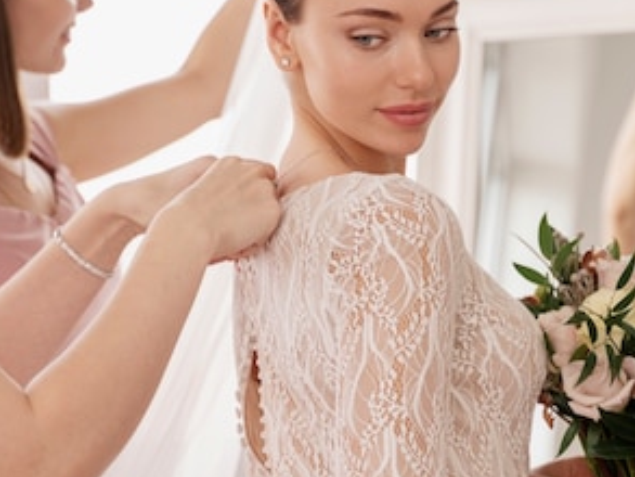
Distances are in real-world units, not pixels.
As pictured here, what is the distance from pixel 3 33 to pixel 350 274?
4.35 feet

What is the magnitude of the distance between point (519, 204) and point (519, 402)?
1.42 meters

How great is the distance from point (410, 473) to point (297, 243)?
12.0 inches

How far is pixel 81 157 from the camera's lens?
3.58 metres

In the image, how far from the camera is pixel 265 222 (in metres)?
2.08

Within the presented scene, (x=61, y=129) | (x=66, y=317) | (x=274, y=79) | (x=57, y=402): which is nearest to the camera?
(x=57, y=402)

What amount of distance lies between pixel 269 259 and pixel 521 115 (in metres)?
1.57

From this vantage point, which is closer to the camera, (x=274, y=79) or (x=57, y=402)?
(x=57, y=402)

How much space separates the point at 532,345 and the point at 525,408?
8cm

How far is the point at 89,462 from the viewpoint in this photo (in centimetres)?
188

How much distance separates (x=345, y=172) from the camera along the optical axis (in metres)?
2.23

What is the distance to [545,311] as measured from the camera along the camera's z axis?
7.35 ft

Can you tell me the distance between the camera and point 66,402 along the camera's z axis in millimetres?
1865

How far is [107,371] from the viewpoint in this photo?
74.2 inches

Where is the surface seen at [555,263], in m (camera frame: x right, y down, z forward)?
(0.29, 0.03, 2.24)

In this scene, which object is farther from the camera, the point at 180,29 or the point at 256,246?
the point at 180,29

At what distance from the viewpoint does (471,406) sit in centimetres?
213

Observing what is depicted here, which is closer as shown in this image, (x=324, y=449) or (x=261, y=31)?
(x=324, y=449)

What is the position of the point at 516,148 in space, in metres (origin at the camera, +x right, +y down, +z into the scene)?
(0.39, -0.18, 3.60)

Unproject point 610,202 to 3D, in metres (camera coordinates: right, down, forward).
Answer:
(0.56, -0.07, 3.53)

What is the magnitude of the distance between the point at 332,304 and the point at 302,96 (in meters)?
0.36

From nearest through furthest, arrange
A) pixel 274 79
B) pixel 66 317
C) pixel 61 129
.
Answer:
pixel 66 317, pixel 274 79, pixel 61 129

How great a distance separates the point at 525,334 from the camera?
2.16 meters
